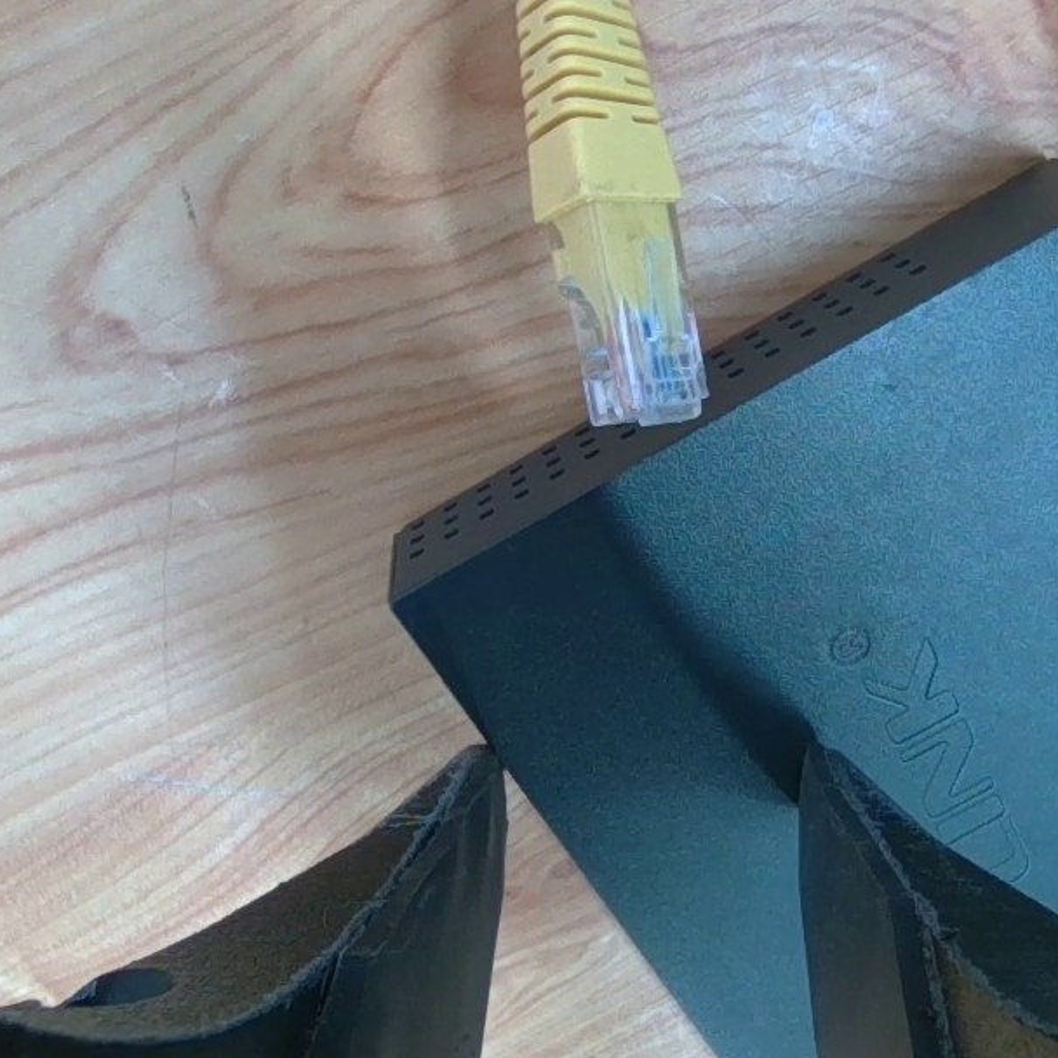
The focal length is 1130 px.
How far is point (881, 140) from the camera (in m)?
0.14
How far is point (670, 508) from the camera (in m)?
0.13
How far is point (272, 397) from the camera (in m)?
0.14
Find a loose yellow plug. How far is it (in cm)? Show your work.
Pixel: (613, 261)
Endpoints: (535, 219), (678, 201)
Size in pixels = √((678 − 535)² + (219 − 201)²) = 144 px
Real size ≈ 1.5 cm
Distance = focal length × real size ÷ size in pixels = 1130 × 1.5 ÷ 144 = 11.8 cm
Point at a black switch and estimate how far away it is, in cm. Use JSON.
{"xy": [940, 601], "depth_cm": 14.3}
